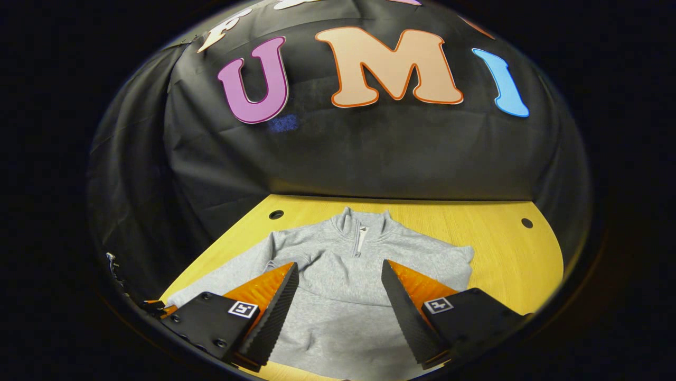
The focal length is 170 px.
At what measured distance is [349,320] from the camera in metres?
0.21

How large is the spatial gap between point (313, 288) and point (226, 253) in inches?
12.71

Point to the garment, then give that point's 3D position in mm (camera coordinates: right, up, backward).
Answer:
(348, 275), at (20, -183, -304)

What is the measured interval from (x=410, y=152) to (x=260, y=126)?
1.576 ft

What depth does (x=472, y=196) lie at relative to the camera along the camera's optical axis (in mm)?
435

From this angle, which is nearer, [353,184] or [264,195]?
[353,184]

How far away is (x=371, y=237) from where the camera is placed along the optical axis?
0.41m

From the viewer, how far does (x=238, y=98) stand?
1.323ft

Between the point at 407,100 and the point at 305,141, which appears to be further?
the point at 305,141

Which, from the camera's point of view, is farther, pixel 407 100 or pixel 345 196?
pixel 345 196

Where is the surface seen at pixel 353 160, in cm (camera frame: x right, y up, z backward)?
(4.4, 11.8, -50.6)

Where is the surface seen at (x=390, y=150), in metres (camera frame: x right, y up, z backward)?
(0.149, 0.144, -0.457)

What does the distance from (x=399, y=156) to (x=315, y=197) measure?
1.191 feet

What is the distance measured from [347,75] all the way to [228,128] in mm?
449

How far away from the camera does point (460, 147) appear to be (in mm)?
380

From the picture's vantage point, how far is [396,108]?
1.254ft

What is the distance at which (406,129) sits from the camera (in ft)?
1.35

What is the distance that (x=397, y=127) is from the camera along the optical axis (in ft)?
1.36
